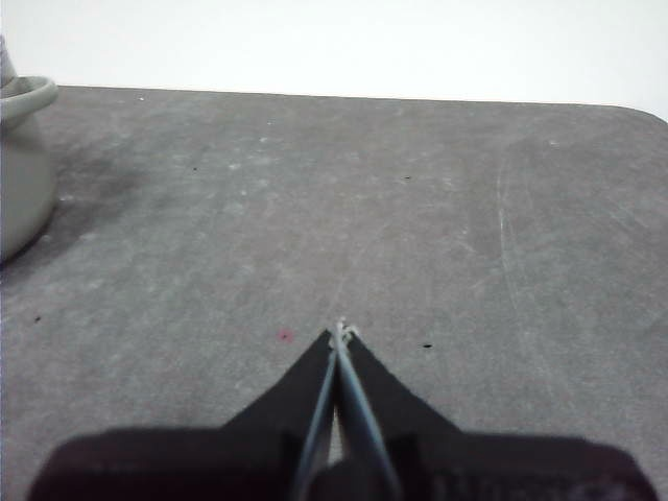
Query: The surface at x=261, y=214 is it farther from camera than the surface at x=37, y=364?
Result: Yes
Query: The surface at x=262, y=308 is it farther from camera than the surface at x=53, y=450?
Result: Yes
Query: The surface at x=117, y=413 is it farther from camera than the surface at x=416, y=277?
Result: No
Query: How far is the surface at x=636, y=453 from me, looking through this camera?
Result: About 0.232 m
